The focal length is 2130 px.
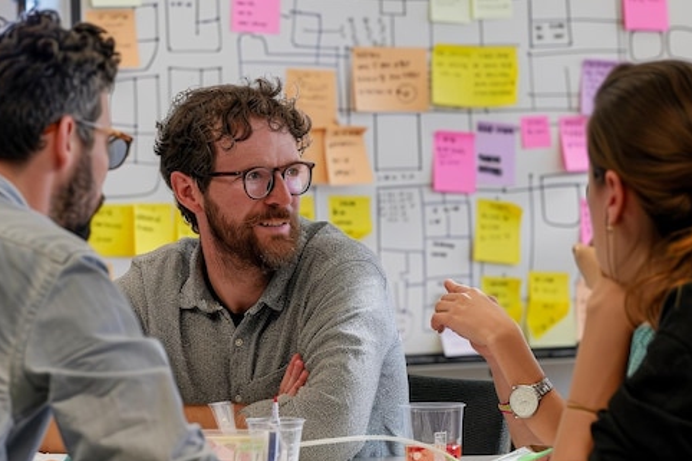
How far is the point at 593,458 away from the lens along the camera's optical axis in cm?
257

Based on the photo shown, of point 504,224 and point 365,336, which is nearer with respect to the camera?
point 365,336

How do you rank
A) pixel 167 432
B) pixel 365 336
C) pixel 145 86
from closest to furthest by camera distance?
1. pixel 167 432
2. pixel 365 336
3. pixel 145 86

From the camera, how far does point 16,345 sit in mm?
2477

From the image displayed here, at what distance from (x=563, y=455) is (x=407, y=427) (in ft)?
3.49

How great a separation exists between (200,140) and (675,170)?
7.05 ft

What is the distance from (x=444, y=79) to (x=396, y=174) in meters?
0.35

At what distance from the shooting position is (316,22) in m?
6.62

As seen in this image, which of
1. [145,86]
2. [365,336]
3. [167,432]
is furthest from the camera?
[145,86]

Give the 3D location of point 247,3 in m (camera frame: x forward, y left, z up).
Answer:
(6.53, 0.30, 0.70)

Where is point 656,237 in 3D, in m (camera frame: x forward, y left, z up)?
(2.75, -0.40, -0.01)

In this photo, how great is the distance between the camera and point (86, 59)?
282 cm

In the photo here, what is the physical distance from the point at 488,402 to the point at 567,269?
2256 millimetres

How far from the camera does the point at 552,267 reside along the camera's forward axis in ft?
22.5

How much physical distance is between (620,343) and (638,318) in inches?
2.4

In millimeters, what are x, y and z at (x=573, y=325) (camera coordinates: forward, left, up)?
(6848, -730, -304)

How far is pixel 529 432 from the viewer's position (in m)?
3.81

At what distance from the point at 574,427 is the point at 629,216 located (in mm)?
281

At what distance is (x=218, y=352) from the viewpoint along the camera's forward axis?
4458mm

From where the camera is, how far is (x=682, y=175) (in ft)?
8.69

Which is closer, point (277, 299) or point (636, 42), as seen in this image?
point (277, 299)

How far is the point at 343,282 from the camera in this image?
4353 mm
